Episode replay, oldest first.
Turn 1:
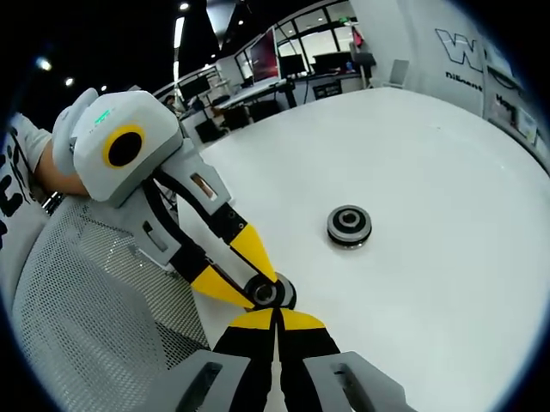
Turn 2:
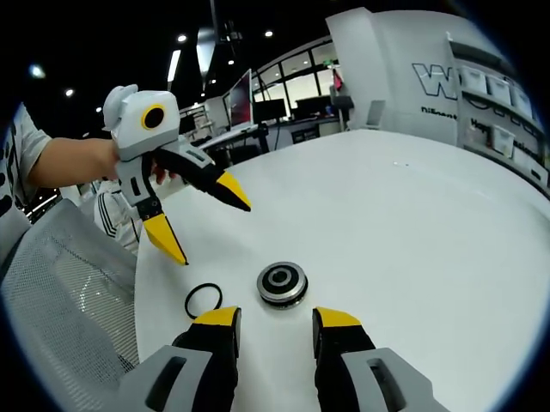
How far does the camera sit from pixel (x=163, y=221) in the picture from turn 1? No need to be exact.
Looks like 5 in.
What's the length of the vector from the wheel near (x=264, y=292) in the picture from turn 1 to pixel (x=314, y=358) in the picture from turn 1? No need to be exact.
Roughly 3 in in a straight line.
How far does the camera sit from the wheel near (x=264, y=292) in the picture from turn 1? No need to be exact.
About 5 in.
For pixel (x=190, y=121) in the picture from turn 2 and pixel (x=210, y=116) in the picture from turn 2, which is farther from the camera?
Pixel (x=210, y=116) in the picture from turn 2, by depth.
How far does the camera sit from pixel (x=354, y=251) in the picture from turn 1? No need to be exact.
Pixel (x=354, y=251) in the picture from turn 1 sits about 6 in away.
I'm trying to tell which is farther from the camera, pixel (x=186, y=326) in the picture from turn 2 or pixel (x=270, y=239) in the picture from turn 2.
My answer is pixel (x=270, y=239) in the picture from turn 2.
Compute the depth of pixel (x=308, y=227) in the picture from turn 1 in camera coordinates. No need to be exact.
Pixel (x=308, y=227) in the picture from turn 1 sits about 7 in away.
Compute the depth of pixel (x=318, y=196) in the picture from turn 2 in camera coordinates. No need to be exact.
Close to 12 in.
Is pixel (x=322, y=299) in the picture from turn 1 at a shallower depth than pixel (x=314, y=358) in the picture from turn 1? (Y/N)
N
